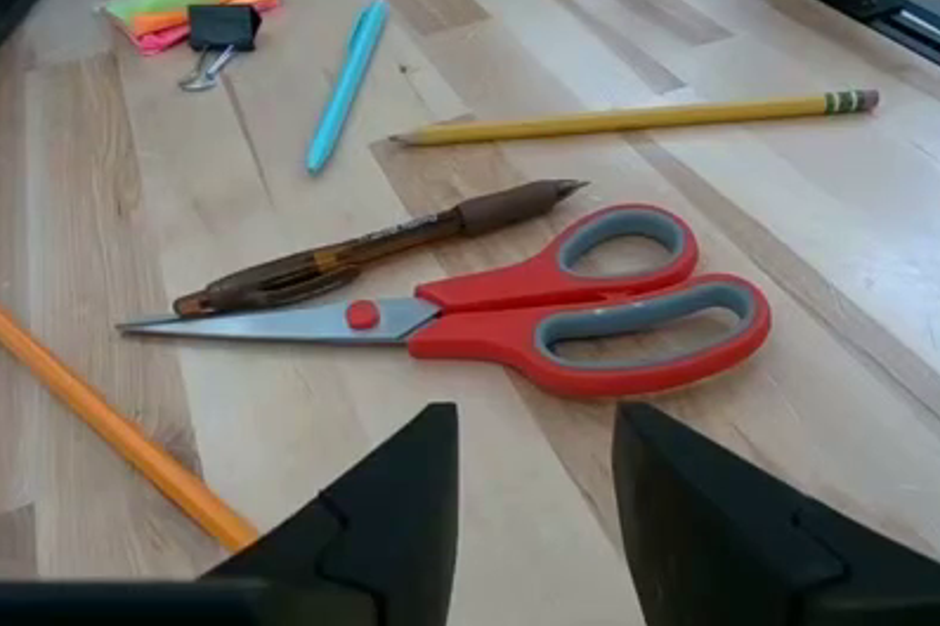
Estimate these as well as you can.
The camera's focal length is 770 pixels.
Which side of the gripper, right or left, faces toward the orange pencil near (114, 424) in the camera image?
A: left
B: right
A

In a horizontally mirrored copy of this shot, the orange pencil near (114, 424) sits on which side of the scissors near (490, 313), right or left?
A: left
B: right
B

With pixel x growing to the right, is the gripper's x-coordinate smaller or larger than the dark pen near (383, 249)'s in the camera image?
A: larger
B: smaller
A

